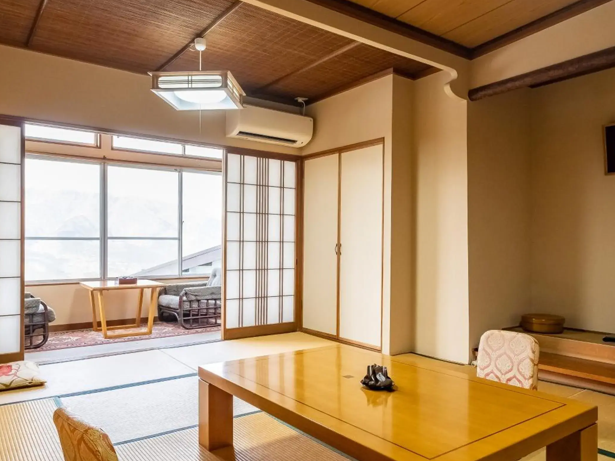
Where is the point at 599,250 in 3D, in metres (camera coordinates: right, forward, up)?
(2.72, 4.39, -0.19)

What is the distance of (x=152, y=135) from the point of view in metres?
4.96

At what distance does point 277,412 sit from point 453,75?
341cm

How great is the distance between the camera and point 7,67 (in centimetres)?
426

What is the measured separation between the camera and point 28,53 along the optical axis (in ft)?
14.3

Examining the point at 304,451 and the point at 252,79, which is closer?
the point at 304,451

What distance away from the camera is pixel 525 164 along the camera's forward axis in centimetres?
492

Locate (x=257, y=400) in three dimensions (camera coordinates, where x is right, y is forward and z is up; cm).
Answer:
(-21, 201, -72)

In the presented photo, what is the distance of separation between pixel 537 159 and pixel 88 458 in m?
4.89

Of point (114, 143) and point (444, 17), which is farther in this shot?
point (114, 143)

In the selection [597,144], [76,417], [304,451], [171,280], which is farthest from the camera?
[171,280]

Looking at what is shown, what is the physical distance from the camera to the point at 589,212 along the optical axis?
14.7ft

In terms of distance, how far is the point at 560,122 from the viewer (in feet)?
15.6

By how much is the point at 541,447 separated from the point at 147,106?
4609mm

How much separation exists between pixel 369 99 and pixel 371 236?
4.64ft

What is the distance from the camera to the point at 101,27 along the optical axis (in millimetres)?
3910

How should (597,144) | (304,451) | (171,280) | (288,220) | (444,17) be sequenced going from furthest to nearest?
(171,280) → (288,220) → (597,144) → (444,17) → (304,451)

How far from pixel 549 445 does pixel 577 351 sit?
236 cm

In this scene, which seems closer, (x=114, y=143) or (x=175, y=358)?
(x=175, y=358)

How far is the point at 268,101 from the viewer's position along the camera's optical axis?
572 centimetres

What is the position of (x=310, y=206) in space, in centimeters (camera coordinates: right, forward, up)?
(4, 588, 29)

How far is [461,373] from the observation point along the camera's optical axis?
234cm

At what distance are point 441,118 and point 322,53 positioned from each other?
1.27 metres
